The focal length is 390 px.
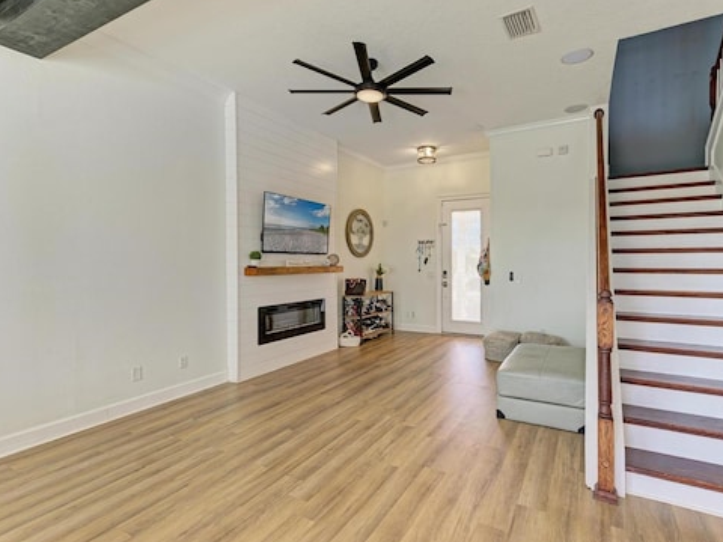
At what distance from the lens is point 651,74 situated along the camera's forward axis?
5235 mm

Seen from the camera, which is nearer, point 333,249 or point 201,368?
point 201,368

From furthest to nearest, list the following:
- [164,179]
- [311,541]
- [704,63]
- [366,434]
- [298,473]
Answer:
[704,63] > [164,179] > [366,434] > [298,473] > [311,541]

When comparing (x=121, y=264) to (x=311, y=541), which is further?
(x=121, y=264)

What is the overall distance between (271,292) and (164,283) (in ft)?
4.13

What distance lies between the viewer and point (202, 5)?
2.75 m

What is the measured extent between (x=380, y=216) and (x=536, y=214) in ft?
9.61

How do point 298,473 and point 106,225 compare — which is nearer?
point 298,473

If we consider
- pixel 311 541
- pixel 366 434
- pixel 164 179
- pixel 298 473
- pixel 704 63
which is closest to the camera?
pixel 311 541

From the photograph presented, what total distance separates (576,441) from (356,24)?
339 centimetres

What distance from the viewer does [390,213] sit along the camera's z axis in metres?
7.17

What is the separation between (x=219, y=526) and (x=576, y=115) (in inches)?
206

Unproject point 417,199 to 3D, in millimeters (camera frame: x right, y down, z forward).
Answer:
(1027, -1282, 6874)

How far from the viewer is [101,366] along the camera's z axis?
3.30m

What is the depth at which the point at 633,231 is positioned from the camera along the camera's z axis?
368 centimetres

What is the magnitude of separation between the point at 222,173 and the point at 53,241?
5.45ft

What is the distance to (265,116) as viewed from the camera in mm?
4607

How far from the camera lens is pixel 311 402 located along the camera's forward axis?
11.9 ft

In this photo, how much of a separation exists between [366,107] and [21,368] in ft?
12.3

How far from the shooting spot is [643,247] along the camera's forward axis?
3485 mm

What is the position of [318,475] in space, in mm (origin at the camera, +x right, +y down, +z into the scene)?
(-244, 1216, 2428)

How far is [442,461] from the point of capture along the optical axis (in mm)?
2512

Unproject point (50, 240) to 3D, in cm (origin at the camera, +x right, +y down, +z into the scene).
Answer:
(-220, -23, 300)
